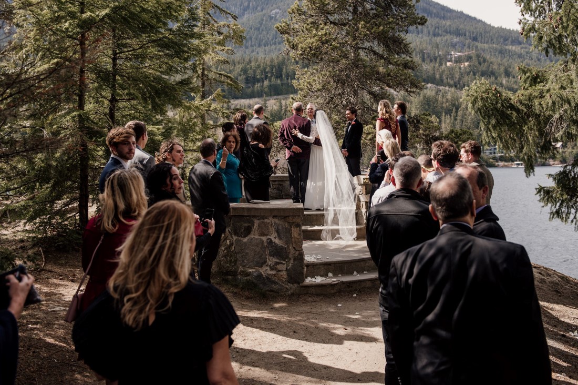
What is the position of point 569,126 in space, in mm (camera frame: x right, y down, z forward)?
(7816, -1839, 12852)

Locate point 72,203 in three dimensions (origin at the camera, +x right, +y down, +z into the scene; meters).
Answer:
(-4.07, 0.20, 8.68)

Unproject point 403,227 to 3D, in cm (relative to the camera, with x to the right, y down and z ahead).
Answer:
(84, 26, 338)

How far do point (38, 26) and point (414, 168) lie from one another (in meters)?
5.89

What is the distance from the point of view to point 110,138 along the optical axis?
173 inches

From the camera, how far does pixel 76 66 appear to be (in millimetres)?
4609

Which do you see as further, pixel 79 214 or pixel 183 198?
pixel 79 214

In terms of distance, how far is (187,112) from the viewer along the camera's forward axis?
11.1 meters

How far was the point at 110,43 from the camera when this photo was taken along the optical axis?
781cm

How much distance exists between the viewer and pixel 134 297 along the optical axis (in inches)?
71.1

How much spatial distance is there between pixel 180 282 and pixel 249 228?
4.89 meters

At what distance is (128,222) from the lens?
3.12 m

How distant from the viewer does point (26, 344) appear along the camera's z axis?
4684 mm

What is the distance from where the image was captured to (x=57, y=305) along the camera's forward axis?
5.86 m

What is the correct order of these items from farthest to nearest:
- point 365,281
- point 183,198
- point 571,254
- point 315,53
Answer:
point 571,254, point 315,53, point 365,281, point 183,198

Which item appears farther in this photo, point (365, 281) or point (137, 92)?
point (137, 92)

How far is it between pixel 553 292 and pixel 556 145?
20.9 ft

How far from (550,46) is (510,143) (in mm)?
2993

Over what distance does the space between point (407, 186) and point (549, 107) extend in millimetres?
11410

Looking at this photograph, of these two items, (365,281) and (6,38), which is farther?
(365,281)

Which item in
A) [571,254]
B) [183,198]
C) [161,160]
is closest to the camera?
[183,198]

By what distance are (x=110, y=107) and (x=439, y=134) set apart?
1796cm

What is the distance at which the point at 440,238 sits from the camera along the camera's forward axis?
2.38 metres
